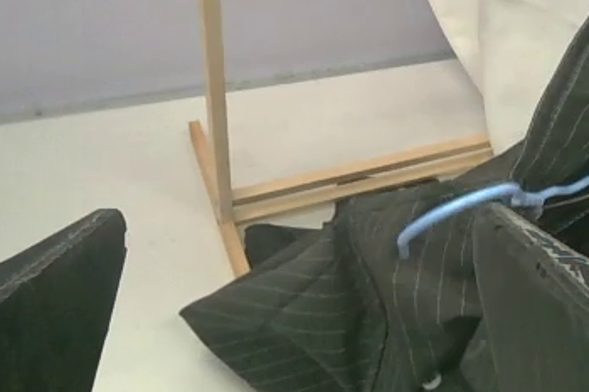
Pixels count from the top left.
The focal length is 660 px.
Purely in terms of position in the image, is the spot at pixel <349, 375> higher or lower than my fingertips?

The spot at pixel <349, 375> is lower in the image.

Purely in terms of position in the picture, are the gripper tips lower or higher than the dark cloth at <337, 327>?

In the picture, the gripper tips appear higher than the dark cloth at <337, 327>.

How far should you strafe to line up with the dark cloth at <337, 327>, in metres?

Approximately 0.011 metres right.

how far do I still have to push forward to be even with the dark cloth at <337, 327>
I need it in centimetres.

9.0 centimetres.

